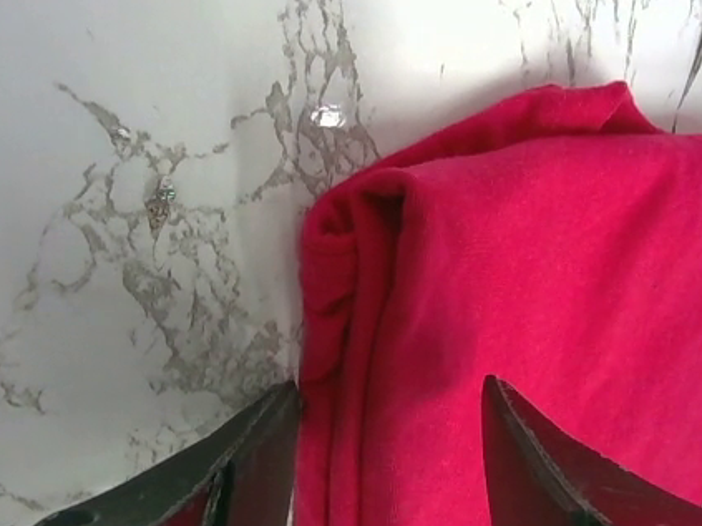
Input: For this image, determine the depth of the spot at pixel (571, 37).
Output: roughly 174 millimetres
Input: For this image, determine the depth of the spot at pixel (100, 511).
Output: roughly 75 millimetres
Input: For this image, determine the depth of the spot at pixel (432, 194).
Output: roughly 130 millimetres
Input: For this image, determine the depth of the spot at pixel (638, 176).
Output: roughly 176 millimetres
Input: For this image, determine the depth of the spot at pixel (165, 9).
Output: roughly 109 millimetres
